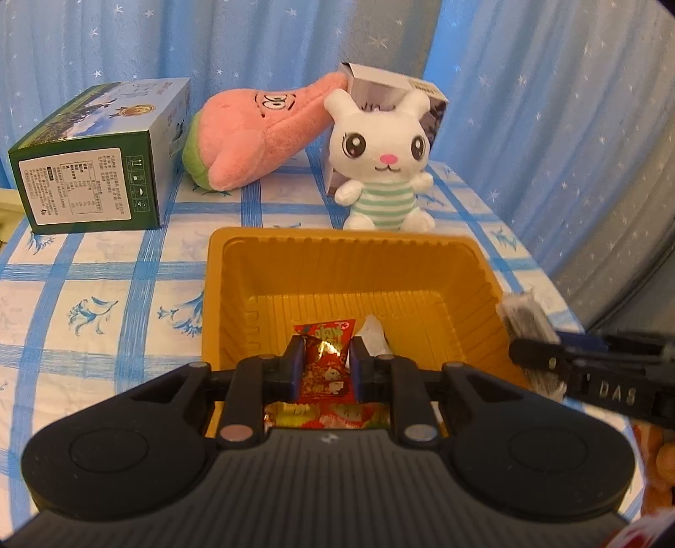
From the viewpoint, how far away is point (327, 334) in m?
0.154

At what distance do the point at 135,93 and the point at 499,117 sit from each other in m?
0.694

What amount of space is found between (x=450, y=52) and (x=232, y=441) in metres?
0.703

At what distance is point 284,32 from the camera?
1.610 feet

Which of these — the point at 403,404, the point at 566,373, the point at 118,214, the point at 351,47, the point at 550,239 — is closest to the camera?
the point at 403,404

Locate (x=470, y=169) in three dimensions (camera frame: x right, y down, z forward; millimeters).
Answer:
(331, -230, 662)

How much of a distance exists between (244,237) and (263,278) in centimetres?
4.8

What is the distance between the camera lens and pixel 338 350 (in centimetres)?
14.7

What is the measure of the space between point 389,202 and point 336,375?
26.1cm

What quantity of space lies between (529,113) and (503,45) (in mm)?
167

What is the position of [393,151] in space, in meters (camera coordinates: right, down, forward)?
(0.071, -0.127, 0.327)

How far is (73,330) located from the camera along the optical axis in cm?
22.4

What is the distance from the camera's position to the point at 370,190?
35.7cm

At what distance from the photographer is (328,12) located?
447 millimetres

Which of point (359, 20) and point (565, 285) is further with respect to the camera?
point (565, 285)

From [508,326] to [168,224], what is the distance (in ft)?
1.208

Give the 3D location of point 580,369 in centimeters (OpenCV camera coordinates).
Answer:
(12.6, 5.1, 11.4)

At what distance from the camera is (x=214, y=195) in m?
0.406

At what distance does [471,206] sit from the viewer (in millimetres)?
534

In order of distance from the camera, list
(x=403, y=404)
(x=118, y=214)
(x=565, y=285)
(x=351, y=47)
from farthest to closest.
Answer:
(x=565, y=285)
(x=351, y=47)
(x=118, y=214)
(x=403, y=404)

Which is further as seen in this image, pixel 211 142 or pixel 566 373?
pixel 211 142

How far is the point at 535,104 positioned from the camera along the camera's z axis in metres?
0.522

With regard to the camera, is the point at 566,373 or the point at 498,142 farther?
the point at 498,142
